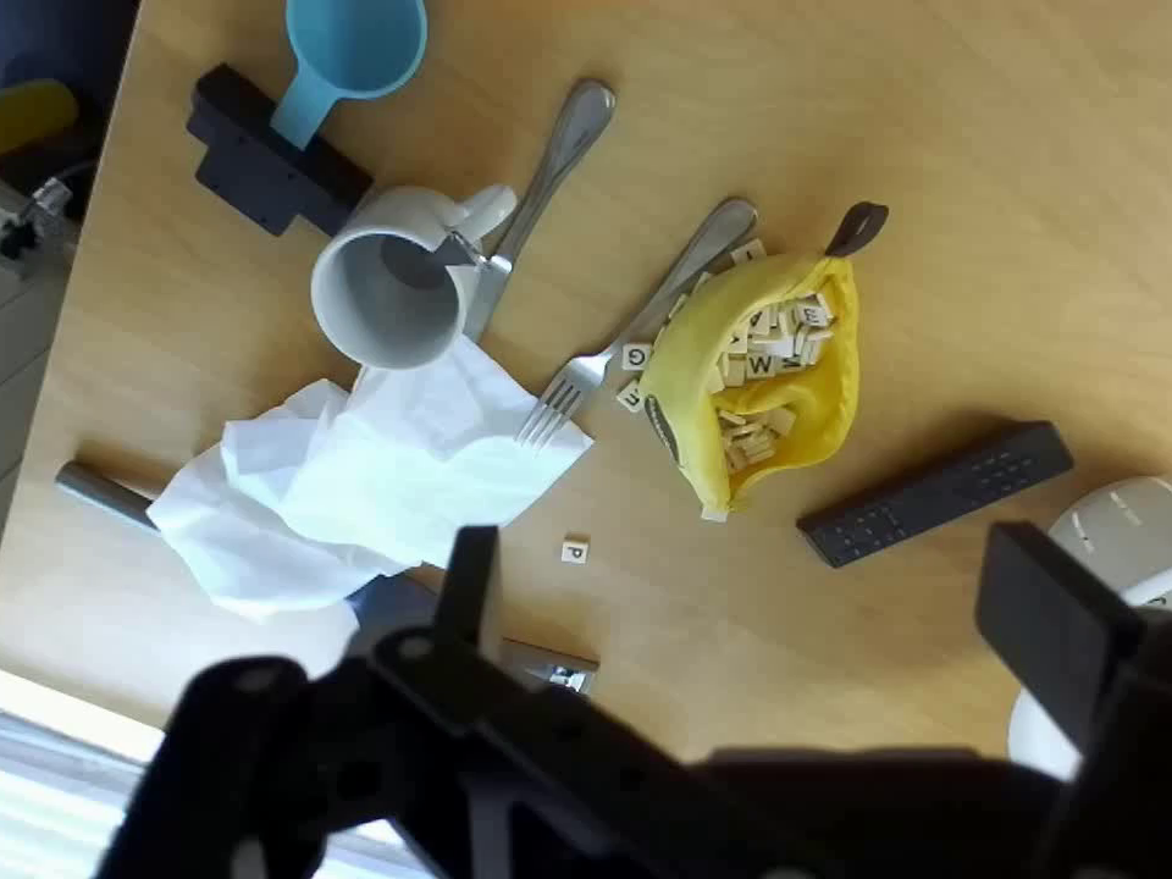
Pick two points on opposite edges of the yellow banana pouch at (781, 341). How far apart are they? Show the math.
True size ≈ 13.3 cm
Edge pixels: (740, 265), (839, 446)
Size in the image = √((839 − 740)² + (446 − 265)²) = 206 px
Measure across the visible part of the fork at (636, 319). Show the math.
True size ≈ 22.0 cm
Edge pixels: (520, 442), (748, 202)
Size in the image = √((748 − 520)² + (442 − 202)²) = 331 px
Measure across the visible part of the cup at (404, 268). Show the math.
True size ≈ 10.5 cm
Edge pixels: (352, 359), (446, 197)
Size in the image = √((446 − 352)² + (359 − 197)²) = 187 px
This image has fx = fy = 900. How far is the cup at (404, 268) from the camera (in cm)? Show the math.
Depth = focal length × true size / size in the image = 900 × 10.5 / 187 = 50.5 cm
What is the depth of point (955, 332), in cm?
57.2
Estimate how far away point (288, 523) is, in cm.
65.2
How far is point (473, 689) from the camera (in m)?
0.106
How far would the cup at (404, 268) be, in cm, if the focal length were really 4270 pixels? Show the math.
Depth = focal length × true size / size in the image = 4270 × 10.5 / 187 = 239.8 cm
